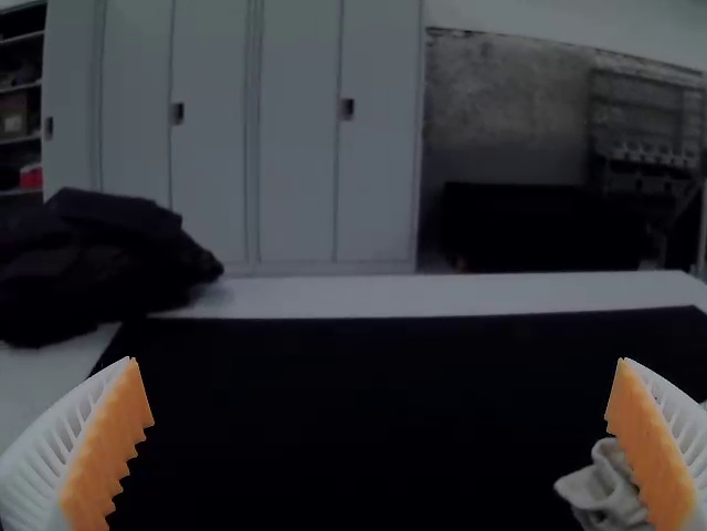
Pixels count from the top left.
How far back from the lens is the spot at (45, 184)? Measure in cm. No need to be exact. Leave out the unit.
288
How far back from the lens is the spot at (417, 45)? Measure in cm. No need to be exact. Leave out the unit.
328
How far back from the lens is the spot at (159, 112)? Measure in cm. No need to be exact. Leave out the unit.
325
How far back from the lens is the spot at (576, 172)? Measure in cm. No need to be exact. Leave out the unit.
410
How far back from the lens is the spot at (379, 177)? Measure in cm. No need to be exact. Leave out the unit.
348
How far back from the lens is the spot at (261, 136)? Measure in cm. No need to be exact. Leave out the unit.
335
